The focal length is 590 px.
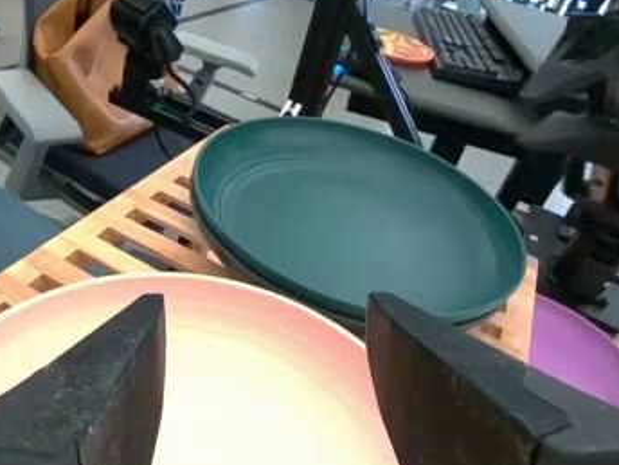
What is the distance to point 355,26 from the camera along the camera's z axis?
63.4 centimetres

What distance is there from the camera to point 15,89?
0.926 metres

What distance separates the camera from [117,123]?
40.97 inches

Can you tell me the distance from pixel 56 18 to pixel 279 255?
91.5 centimetres

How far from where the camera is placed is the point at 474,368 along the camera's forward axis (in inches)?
3.12

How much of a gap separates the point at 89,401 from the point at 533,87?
0.372 meters

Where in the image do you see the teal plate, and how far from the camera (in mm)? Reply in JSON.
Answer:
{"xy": [357, 220], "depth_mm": 359}

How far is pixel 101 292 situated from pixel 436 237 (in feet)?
0.689

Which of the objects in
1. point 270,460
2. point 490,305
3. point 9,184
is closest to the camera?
point 270,460

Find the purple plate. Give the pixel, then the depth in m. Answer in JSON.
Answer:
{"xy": [582, 363], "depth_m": 0.624}

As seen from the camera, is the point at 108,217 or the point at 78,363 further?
the point at 108,217

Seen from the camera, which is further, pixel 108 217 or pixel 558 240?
pixel 558 240

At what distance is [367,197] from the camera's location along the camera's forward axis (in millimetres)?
381

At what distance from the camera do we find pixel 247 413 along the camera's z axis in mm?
240

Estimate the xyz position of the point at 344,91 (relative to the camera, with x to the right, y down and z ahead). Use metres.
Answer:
(0.052, -0.224, 0.934)

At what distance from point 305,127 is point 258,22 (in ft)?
8.885

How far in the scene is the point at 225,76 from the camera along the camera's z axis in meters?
1.440

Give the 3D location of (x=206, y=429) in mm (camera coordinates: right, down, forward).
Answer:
(-42, 79, 233)

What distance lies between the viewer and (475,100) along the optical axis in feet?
3.300
